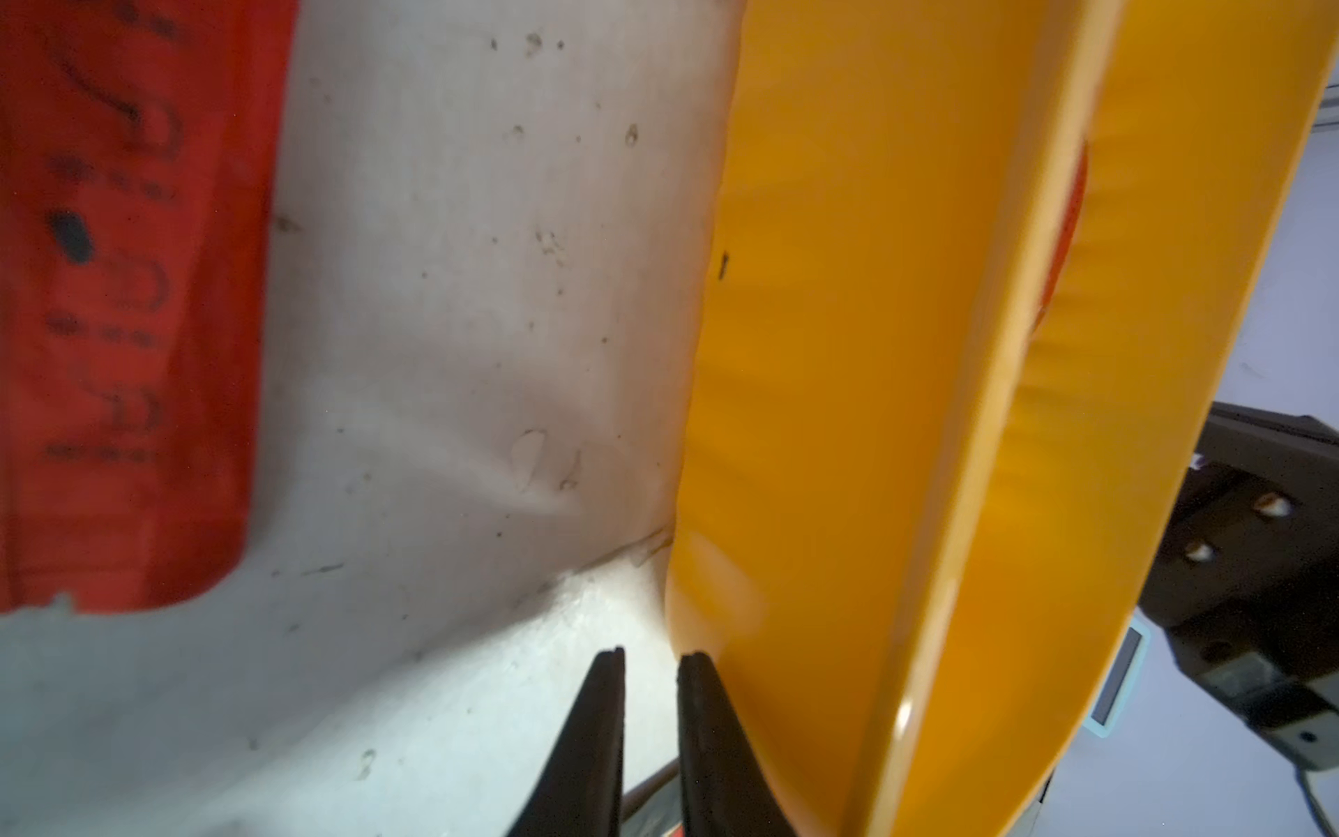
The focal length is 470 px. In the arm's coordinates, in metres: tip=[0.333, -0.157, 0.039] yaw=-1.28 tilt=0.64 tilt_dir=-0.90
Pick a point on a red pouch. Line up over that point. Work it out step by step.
Red pouch: at (141, 88)
Spot straight below the gripper: (604, 616)
Gap right in the image ≈ -0.058 m
Gap up in the image ≈ 0.091 m
Image right, in the arm's axes = (cos(yaw), sin(yaw)) = (cos(-1.28), sin(-1.28)) = (0.287, -0.958)
Image up, in the arm's axes = (-sin(yaw), cos(yaw)) = (0.958, 0.287)
Move = gap right × image right + gap up × image up = -0.058 × (0.287, -0.958) + 0.091 × (0.958, 0.287) = (0.071, 0.082) m
Goal = tip + move = (0.333, -0.157) + (0.071, 0.082) = (0.404, -0.075) m
Distance to move = √(0.071² + 0.082²) = 0.108 m
Lined up already (within 0.02 m)? 0.108 ≥ 0.02, so no
